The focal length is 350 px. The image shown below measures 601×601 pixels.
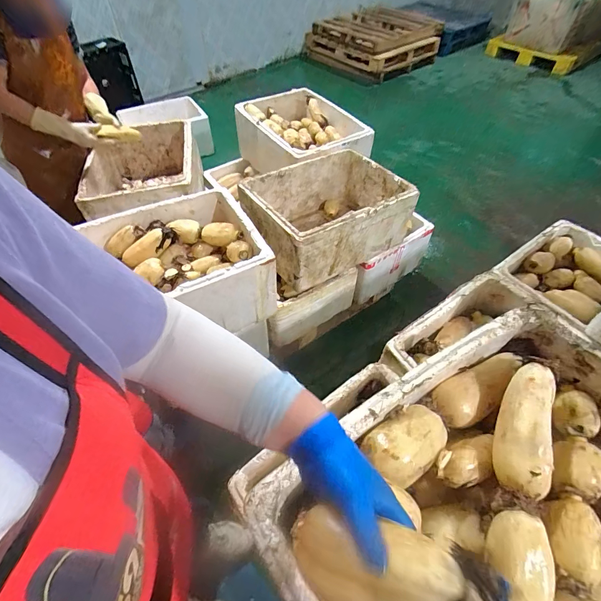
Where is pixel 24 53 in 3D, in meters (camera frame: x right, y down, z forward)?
(-0.958, -0.856, 1.219)

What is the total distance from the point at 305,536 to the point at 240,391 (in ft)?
0.465

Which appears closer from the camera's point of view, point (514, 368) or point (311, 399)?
point (311, 399)

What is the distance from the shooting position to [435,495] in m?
0.566

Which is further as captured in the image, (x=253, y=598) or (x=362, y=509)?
(x=253, y=598)

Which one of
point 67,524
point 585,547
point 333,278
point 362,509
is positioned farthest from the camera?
point 333,278

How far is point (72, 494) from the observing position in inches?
7.70

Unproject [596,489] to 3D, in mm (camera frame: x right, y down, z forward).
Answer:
(426, 271, 505)

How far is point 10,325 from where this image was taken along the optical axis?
7.53 inches

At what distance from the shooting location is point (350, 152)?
5.145 ft

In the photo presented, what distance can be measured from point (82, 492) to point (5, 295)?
0.391 feet

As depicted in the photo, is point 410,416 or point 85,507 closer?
point 85,507

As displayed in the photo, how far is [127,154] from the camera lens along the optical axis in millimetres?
1760

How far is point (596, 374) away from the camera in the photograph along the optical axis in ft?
1.875

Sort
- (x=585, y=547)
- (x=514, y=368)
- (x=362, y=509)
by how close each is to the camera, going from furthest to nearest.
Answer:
(x=514, y=368), (x=585, y=547), (x=362, y=509)

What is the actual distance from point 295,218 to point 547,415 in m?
1.308

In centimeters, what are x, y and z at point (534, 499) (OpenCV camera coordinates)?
(31.6, 26.9, 47.4)

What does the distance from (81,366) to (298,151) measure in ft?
5.006

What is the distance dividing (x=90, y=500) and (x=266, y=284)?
948 millimetres

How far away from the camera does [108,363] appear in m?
0.265

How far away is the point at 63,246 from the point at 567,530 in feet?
2.173

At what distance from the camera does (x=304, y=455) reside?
1.073ft

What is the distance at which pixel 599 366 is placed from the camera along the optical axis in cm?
56.1
